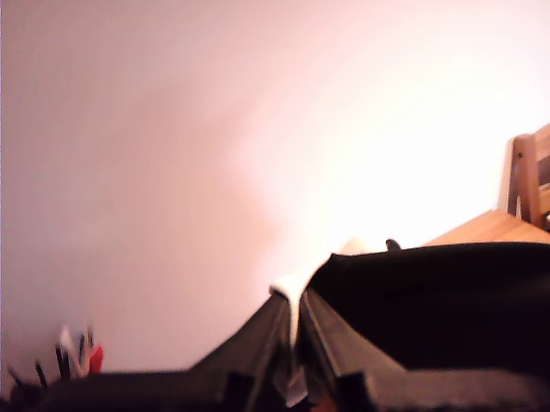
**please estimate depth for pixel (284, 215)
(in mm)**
705

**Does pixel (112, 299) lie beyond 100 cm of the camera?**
Nope.

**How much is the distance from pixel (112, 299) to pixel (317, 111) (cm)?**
46.4

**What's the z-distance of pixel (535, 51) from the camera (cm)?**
75.3

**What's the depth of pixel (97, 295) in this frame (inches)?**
25.1

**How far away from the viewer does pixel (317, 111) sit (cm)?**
64.1

